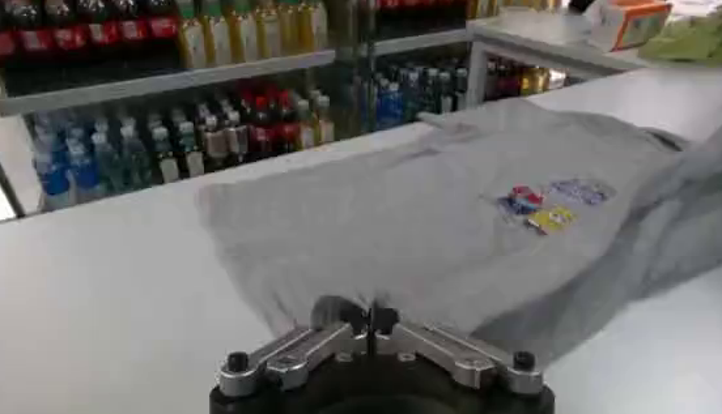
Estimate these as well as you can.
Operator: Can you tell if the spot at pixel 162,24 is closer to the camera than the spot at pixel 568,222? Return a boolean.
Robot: False
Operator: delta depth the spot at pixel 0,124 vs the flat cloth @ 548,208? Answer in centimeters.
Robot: 55.1 cm.
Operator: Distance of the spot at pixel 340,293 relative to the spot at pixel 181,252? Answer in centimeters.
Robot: 16.0 cm.
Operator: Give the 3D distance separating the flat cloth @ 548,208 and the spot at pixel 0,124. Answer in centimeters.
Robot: 121.9 cm.
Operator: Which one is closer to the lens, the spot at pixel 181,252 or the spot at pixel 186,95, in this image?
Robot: The spot at pixel 181,252.
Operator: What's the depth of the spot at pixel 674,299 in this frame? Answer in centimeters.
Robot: 34.3 cm.
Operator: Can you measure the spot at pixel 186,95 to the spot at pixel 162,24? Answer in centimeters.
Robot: 31.2 cm.
